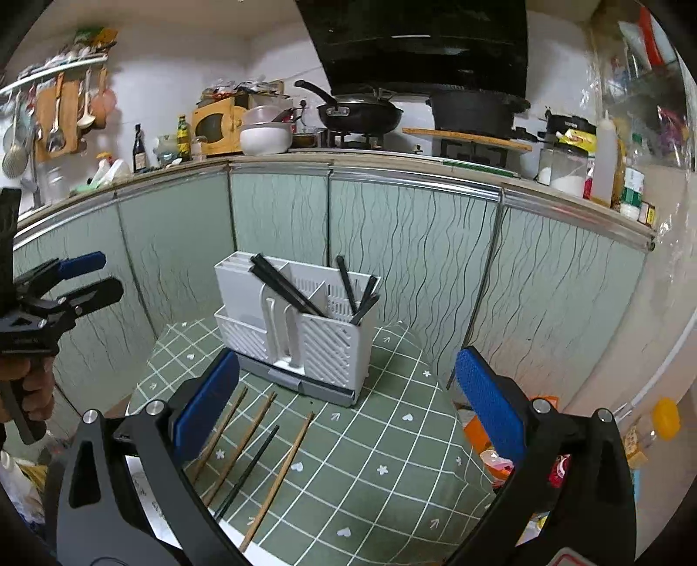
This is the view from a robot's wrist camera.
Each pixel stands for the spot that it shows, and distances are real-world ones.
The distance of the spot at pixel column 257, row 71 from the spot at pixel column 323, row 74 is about 0.52 m.
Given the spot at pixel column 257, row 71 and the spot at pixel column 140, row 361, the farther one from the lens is the spot at pixel column 257, row 71.
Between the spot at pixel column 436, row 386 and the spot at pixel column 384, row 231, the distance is 0.41 m.
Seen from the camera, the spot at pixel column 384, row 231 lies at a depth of 0.68 m.
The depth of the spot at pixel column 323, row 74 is 1.10 m.
